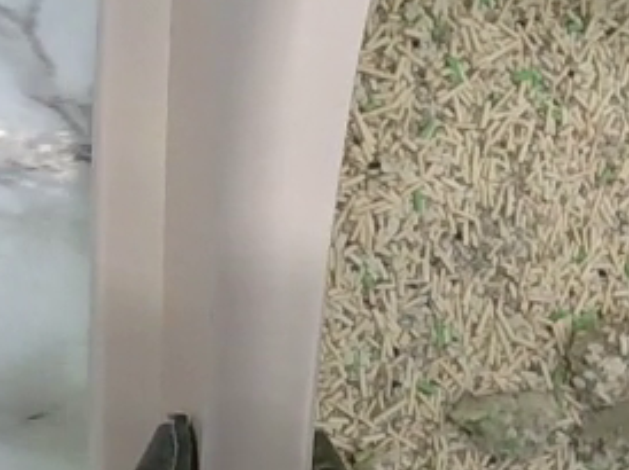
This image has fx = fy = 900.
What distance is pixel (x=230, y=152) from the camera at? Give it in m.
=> 0.100 m.
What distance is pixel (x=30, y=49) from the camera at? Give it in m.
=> 0.236 m.
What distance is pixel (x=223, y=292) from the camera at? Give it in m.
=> 0.100 m.
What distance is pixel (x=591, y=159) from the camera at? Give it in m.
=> 0.255 m.
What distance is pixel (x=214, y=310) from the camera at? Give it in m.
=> 0.102 m.
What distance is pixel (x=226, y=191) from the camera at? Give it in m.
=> 0.100 m.
